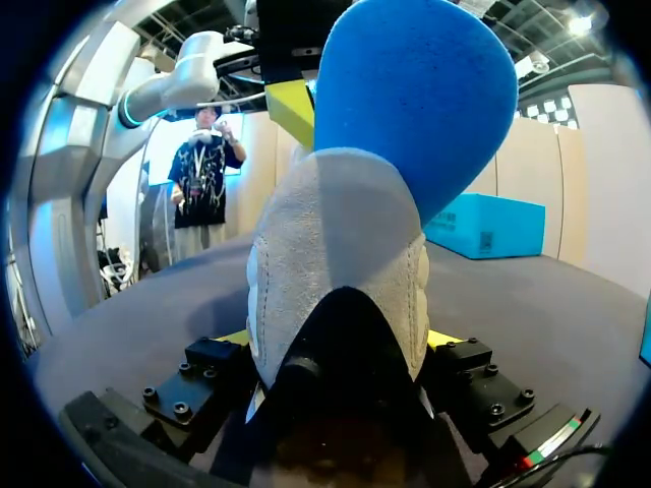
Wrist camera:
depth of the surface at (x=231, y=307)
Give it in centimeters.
~21.0 cm.
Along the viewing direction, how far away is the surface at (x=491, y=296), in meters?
~0.225 m.
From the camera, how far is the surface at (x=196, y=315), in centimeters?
~18.4 cm.
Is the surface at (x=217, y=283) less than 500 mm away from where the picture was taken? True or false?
True.
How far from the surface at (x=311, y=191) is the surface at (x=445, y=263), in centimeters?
~37.7 cm.
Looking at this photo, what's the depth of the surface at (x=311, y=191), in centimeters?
~6.7 cm.
